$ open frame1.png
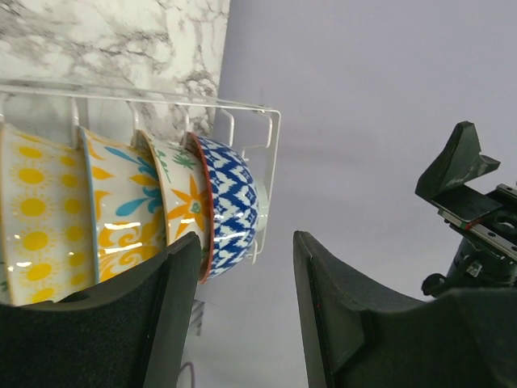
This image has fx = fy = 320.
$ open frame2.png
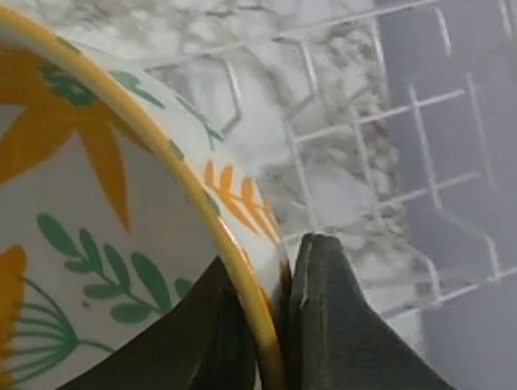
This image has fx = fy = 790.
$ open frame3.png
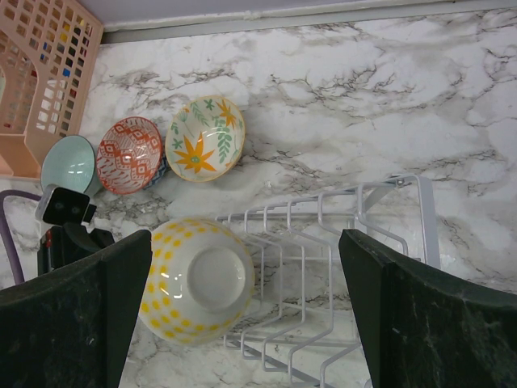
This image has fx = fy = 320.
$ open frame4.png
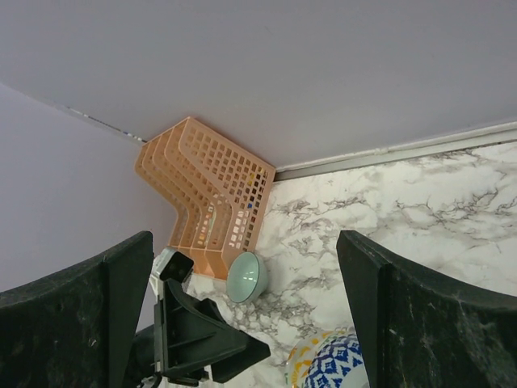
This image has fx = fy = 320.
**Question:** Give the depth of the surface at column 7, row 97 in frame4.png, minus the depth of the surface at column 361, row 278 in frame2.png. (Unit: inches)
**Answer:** 4.2 inches.

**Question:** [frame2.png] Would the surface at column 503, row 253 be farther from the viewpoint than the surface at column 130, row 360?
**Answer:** Yes.

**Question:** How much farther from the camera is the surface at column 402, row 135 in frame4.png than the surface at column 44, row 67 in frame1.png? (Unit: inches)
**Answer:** 11.2 inches.

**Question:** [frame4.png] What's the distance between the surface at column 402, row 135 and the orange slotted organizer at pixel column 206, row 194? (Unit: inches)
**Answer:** Roughly 18.4 inches.

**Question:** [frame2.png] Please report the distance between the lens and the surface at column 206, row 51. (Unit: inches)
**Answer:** Roughly 20.7 inches.

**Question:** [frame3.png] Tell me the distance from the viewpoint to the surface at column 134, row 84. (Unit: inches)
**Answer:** Roughly 22.0 inches.

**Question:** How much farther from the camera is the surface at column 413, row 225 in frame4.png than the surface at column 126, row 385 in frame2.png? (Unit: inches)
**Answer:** 16.8 inches.

